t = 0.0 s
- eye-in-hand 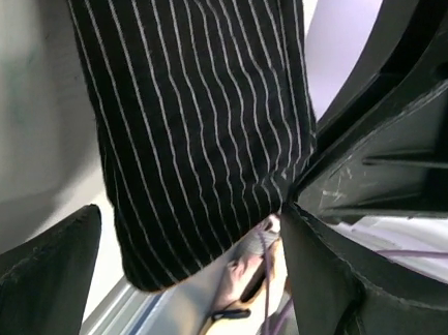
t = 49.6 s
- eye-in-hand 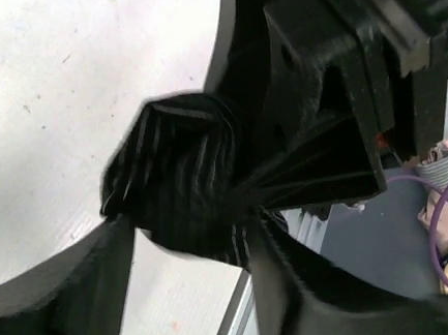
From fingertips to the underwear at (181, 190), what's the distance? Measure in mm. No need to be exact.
14 millimetres.
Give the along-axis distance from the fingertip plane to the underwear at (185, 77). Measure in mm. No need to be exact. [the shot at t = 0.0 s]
8 millimetres.
